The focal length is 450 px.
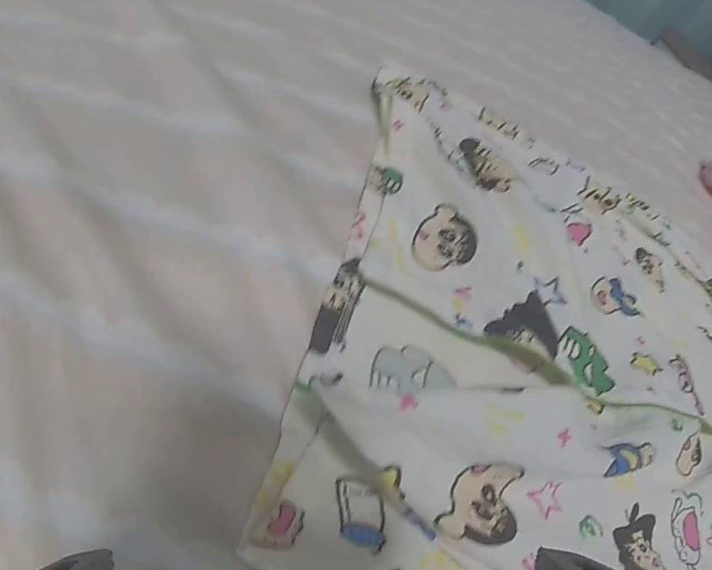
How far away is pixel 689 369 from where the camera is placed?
0.302m

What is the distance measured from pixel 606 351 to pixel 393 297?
0.155 m

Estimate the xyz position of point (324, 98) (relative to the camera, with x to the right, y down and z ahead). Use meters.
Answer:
(-0.022, -0.140, 0.323)

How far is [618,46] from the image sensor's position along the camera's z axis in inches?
31.99

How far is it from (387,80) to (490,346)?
0.780ft

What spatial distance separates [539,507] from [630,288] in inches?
8.13

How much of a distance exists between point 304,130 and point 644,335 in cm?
28.3

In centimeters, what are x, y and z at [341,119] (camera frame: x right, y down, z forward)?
(-1.0, -11.9, 31.5)

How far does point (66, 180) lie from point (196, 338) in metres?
0.118

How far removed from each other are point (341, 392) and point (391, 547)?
71 millimetres

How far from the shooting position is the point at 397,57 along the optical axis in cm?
40.1

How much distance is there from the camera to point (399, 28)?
445 mm

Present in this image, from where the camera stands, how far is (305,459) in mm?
174

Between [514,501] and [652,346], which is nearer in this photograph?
[514,501]

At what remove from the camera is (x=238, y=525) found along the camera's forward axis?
152mm

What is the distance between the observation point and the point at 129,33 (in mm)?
300

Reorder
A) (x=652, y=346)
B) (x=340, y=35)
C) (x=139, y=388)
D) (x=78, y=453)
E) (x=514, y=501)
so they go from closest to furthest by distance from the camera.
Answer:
(x=78, y=453) → (x=139, y=388) → (x=514, y=501) → (x=652, y=346) → (x=340, y=35)

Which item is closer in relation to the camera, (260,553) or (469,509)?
(260,553)

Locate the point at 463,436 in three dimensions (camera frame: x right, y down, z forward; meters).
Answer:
(0.052, 0.072, 0.206)

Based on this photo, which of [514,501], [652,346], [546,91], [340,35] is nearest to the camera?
[514,501]

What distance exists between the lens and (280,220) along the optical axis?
0.243 meters

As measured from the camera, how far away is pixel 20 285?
17.1 centimetres

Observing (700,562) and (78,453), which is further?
(700,562)
